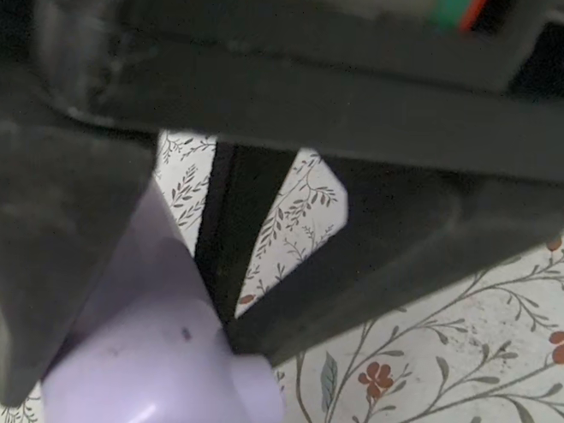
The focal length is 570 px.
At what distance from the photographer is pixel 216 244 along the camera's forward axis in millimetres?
114

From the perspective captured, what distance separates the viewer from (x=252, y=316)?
0.101 metres

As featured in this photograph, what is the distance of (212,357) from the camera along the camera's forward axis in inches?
3.77

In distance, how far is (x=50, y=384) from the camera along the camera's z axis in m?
0.091

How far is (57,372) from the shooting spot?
0.091 meters

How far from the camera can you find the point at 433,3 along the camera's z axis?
0.059m

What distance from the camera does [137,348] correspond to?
91 millimetres

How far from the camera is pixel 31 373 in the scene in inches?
3.52

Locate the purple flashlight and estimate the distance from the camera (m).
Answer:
(140, 399), 0.087 m
